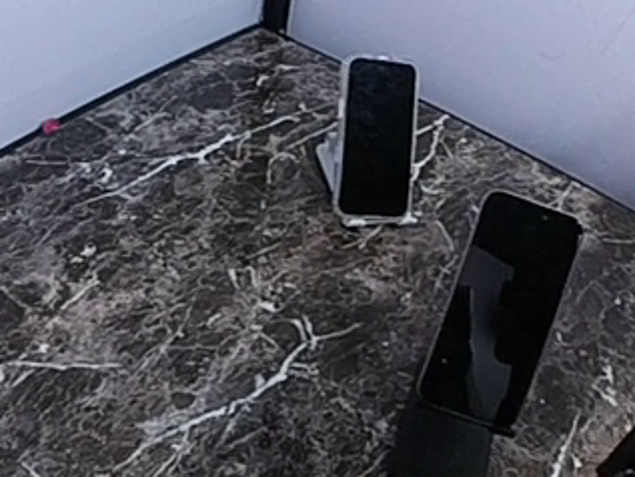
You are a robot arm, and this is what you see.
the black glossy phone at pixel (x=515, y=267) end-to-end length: 143 mm
